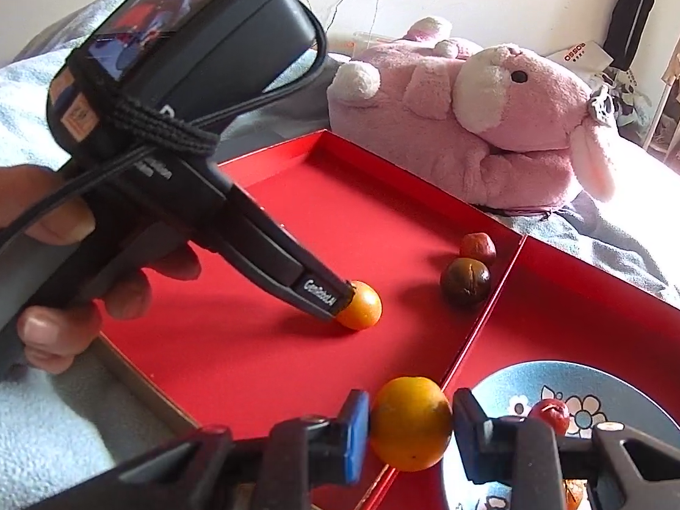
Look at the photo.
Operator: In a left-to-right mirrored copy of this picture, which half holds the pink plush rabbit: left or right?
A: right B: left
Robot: B
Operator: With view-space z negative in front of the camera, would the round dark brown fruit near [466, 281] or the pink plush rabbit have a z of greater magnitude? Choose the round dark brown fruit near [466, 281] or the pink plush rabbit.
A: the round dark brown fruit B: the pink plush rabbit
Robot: B
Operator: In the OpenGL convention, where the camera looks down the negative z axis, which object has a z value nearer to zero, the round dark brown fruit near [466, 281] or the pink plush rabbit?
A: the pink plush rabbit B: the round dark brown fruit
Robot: B
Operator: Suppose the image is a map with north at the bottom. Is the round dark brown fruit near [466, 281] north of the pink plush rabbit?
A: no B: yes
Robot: B
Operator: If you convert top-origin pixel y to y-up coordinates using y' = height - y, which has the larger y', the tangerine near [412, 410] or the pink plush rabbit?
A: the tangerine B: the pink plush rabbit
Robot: B
